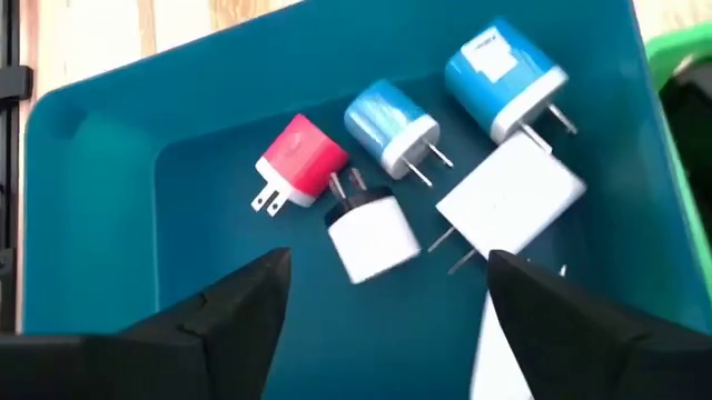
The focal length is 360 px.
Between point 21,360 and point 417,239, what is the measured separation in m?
0.154

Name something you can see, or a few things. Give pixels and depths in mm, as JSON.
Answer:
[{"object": "red adapter", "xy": [298, 159], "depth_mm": 165}, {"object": "round blue adapter", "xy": [387, 117], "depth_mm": 154}, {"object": "white cube adapter", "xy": [373, 239], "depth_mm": 154}, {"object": "flat white adapter", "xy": [512, 206], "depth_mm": 141}]

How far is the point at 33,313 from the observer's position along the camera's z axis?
165 millimetres

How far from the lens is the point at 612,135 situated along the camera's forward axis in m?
0.124

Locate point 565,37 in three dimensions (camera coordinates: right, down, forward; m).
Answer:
(0.081, -0.064, 0.139)

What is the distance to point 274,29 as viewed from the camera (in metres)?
0.144

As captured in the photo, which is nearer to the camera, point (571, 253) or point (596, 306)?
point (596, 306)

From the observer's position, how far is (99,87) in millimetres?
172

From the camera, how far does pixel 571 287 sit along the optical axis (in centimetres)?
8.0

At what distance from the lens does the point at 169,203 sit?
22.8 centimetres

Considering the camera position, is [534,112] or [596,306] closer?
[596,306]

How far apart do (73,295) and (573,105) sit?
0.251 meters

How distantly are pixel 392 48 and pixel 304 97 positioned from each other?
57 mm

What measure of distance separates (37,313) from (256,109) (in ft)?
0.470

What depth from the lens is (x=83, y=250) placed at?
18.7cm

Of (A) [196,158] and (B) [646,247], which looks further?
(A) [196,158]

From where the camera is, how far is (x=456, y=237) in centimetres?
17.0

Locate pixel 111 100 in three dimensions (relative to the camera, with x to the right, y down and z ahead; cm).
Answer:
(-12.4, -5.2, 18.2)
